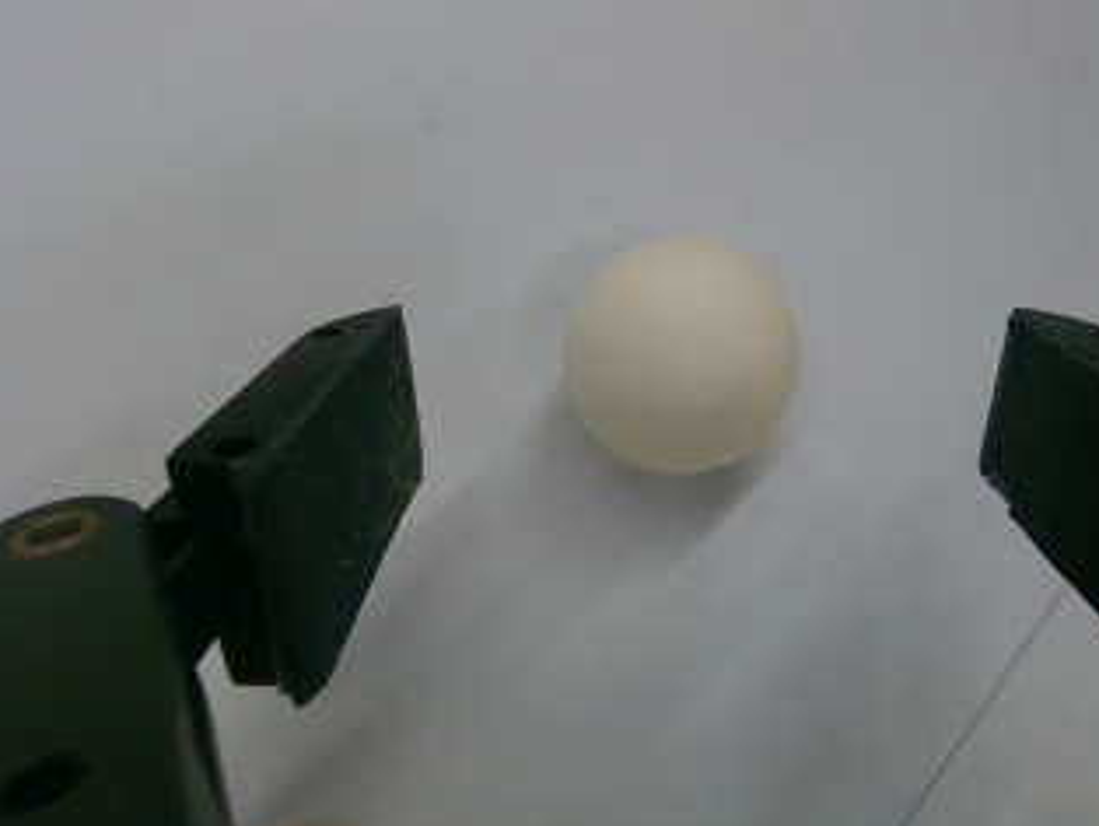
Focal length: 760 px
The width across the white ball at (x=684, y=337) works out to 3.8 cm.
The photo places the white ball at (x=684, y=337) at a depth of 11.6 cm.
